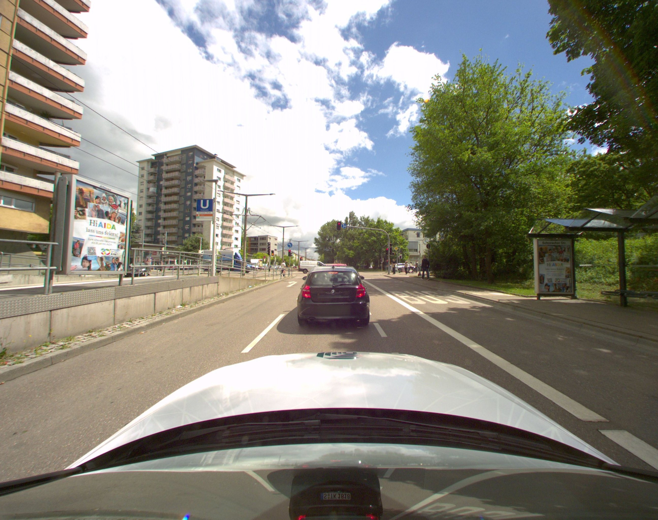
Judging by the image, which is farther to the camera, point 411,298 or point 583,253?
point 583,253

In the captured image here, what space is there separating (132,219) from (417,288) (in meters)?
12.7

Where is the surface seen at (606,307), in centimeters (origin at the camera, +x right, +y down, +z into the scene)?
(803, 142, 725)

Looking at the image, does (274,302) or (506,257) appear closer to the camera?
(274,302)

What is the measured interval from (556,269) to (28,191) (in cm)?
3674

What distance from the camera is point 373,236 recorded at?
60.7 metres

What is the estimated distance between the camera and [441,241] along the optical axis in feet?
66.1

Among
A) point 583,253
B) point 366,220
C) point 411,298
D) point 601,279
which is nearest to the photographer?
point 411,298

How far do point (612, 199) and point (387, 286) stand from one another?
2301cm

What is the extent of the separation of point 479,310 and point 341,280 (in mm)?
4535

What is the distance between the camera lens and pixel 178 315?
678 centimetres

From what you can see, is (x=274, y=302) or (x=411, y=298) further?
(x=411, y=298)

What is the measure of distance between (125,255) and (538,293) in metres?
12.9

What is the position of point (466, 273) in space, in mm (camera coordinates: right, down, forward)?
(10712, 1186, 19875)

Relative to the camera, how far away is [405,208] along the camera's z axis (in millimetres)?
16661

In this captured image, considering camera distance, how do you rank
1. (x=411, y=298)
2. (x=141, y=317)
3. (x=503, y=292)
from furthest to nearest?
1. (x=503, y=292)
2. (x=411, y=298)
3. (x=141, y=317)

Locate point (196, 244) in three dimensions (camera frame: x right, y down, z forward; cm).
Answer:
(-3412, -350, 6129)

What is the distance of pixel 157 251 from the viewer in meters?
6.97

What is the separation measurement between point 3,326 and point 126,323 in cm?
202

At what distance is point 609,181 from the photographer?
21.0 meters

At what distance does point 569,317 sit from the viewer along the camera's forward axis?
5.86 m

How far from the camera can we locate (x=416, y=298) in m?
10.2

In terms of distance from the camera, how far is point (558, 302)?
7965 mm
